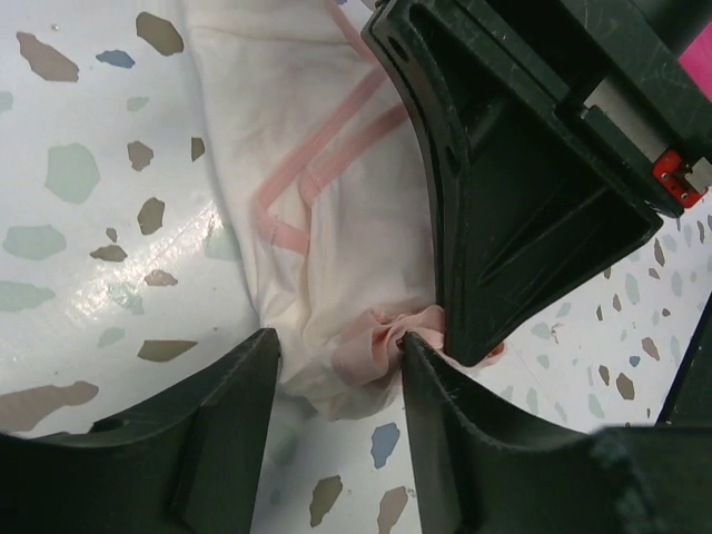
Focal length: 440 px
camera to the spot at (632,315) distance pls 28.3 centimeters
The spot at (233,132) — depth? 16.8 centimeters
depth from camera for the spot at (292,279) 16.6 centimeters
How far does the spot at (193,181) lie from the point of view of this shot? 16.3 centimeters
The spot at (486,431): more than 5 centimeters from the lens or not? yes
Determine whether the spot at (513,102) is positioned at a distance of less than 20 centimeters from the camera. yes
